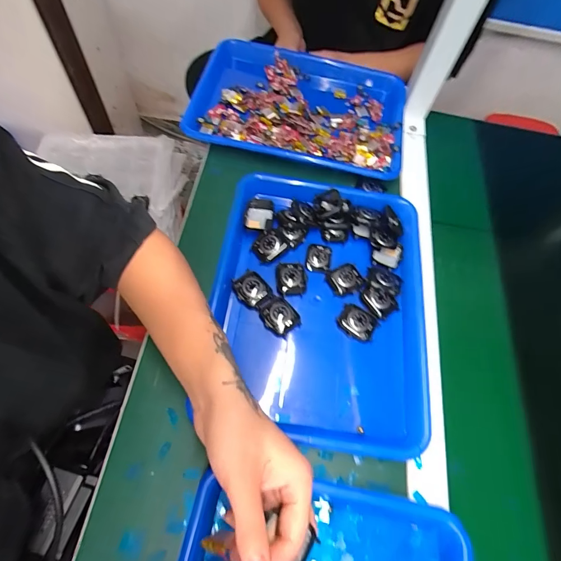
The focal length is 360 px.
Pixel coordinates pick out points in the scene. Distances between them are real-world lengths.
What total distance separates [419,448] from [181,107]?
1.386m

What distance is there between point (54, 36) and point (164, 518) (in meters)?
1.156

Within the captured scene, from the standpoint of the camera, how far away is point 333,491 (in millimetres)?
329

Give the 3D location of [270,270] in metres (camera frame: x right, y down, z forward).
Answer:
(-0.012, -0.012, 0.453)

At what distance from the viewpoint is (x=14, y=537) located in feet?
1.036

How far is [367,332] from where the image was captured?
0.418m

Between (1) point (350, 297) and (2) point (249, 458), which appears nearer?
(2) point (249, 458)

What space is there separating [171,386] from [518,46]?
4.014 feet

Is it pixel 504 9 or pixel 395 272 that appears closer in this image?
pixel 395 272

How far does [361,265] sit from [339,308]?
0.070 meters

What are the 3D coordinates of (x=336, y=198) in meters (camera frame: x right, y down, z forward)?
(0.075, -0.111, 0.482)

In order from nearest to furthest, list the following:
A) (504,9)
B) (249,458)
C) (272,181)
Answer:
(249,458), (272,181), (504,9)

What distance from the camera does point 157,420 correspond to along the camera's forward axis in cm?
37.1

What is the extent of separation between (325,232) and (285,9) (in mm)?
714

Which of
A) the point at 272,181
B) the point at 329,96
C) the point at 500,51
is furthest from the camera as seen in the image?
the point at 500,51

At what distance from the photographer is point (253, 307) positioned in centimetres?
42.5

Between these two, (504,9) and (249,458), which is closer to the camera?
(249,458)

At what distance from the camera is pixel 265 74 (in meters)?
0.624

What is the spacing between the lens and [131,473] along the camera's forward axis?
34.6 centimetres

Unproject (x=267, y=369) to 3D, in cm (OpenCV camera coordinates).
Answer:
(-1.4, 10.0, 40.0)

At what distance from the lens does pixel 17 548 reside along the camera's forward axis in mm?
316

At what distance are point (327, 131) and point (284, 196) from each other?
0.150 meters

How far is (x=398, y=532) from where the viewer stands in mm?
337
